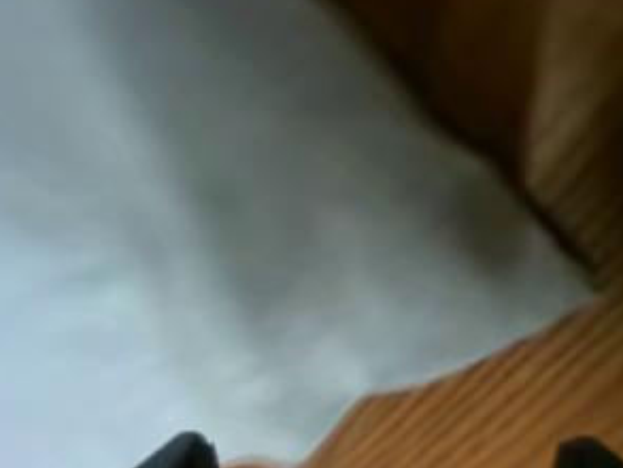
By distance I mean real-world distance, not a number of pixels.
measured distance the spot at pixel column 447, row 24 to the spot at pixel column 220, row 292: 6.4cm.
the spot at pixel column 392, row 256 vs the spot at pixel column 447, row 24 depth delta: 2.9cm.
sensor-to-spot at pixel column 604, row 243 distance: 10.8cm.
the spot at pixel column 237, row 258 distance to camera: 11.9cm.
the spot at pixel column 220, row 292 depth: 12.6cm.
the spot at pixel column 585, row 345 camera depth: 12.6cm.
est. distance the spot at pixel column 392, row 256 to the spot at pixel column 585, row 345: 4.4cm.
